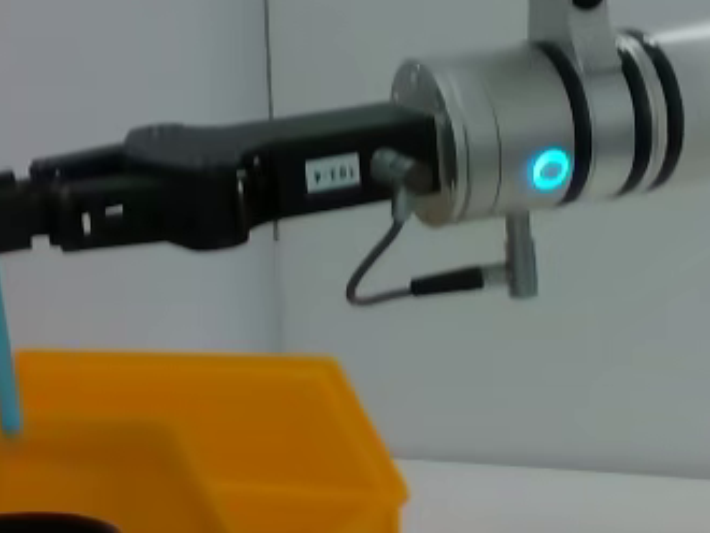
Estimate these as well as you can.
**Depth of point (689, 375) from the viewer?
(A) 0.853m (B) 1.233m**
A

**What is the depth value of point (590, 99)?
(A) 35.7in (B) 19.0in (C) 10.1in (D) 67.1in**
B

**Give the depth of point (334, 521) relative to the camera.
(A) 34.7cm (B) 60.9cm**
B

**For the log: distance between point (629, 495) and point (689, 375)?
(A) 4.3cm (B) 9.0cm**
B

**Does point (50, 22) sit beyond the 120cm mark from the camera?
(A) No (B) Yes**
A

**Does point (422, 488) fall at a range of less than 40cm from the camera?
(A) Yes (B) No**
B

